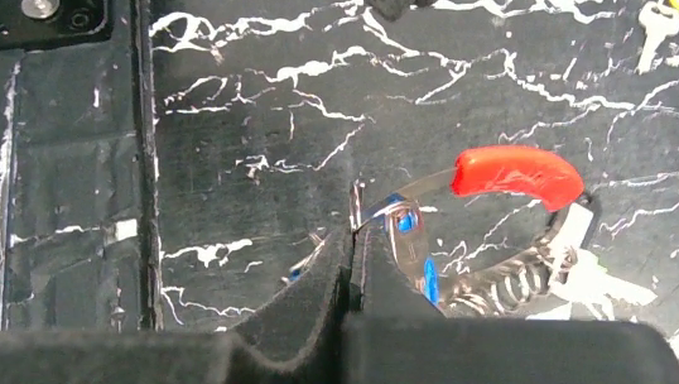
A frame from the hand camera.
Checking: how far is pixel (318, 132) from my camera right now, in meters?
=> Estimated at 0.298 m.
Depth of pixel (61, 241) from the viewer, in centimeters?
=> Its depth is about 28.1 cm.
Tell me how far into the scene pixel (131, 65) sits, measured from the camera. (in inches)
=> Approximately 12.4 in.
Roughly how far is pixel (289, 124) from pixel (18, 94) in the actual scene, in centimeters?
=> The distance is about 14.9 cm.
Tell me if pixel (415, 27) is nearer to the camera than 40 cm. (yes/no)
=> Yes
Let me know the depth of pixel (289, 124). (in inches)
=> Depth: 11.8 in.
